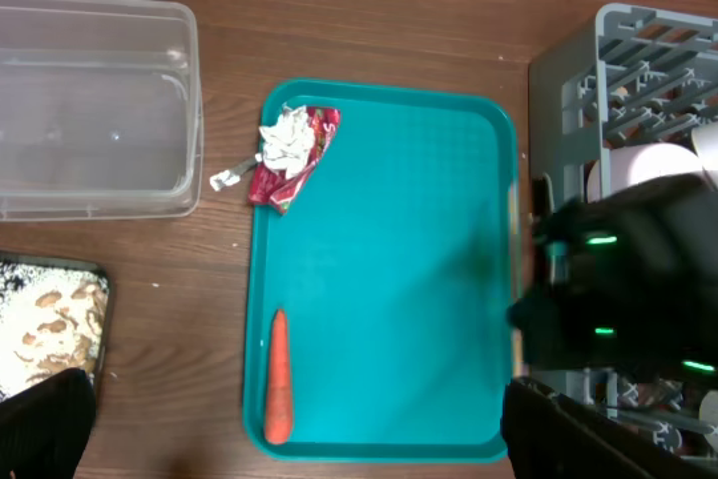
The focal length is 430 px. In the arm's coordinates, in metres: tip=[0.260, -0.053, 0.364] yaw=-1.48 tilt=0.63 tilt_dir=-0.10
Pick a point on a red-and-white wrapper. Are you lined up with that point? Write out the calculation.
Red-and-white wrapper: pixel (275, 190)
Where the gripper would land if it went straight down: (250, 330)
Error right in the picture ≈ 0.023 m
Error up in the picture ≈ 0.144 m
Picture right, in the arm's axes = (cos(yaw), sin(yaw)) = (cos(-1.48), sin(-1.48)) = (0.091, -0.996)
Picture up, in the arm's axes = (-sin(yaw), cos(yaw)) = (0.996, 0.091)
Move = error right × picture right + error up × picture up = 0.023 × (0.091, -0.996) + 0.144 × (0.996, 0.091) = (0.146, -0.010) m
New position = tip + move = (0.260, -0.053) + (0.146, -0.010) = (0.406, -0.063) m
Distance to move = √(0.146² + (-0.010)²) = 0.146 m
Lined up (within 0.02 m)? 0.146 ≥ 0.02, so no
